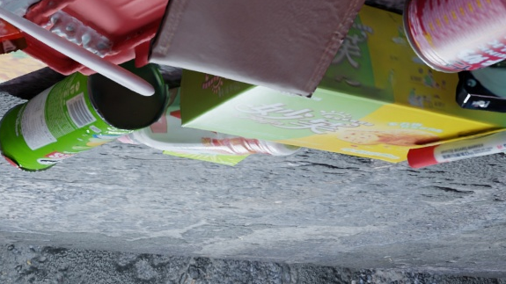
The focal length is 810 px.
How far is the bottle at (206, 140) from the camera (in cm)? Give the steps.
Endpoints: (125, 141), (297, 150)
Actual size ~ 15.8 cm
Size in pixels = sqrt((297 - 125)**2 + (150 - 141)**2) = 172 px
Depth = focal length * actual size / size in pixels = 810 * 15.8 / 172 = 74.4 cm
